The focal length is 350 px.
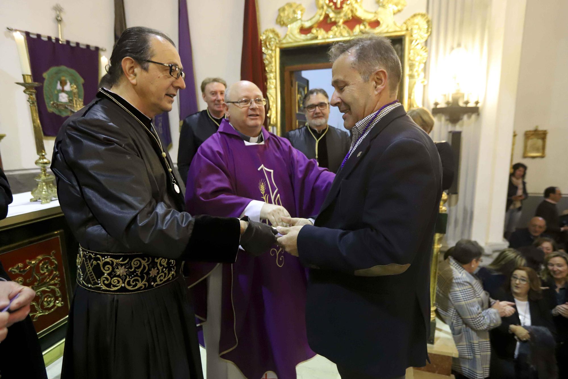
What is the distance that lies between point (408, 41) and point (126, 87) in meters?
3.71

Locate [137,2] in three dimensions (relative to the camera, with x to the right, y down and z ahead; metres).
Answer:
(-2.21, -2.82, 5.23)

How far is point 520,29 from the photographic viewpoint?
387 cm

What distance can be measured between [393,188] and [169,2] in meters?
5.28

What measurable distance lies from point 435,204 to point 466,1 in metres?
3.76

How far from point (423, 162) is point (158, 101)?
1.02 meters

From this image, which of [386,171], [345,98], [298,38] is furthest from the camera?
[298,38]

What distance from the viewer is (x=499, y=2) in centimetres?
380

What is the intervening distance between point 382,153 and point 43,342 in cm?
272

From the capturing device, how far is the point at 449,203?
4.27 m

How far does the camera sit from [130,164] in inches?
46.5

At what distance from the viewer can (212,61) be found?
5047 mm

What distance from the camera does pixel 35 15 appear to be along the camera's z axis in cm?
448

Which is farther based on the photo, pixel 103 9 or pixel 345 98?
pixel 103 9

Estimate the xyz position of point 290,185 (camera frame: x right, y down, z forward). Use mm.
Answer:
(37, -24, 2104)

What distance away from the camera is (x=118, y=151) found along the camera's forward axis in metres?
1.17

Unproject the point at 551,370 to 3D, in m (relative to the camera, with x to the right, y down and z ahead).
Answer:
(1.97, 1.33, 2.54)

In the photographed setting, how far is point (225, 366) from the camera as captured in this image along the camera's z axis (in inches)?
78.5

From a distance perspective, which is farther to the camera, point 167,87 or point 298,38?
point 298,38

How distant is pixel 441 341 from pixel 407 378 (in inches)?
36.4

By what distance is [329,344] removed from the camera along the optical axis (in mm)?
1315

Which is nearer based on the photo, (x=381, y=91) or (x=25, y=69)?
(x=381, y=91)

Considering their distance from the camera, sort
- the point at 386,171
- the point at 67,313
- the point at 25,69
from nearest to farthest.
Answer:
the point at 386,171, the point at 25,69, the point at 67,313
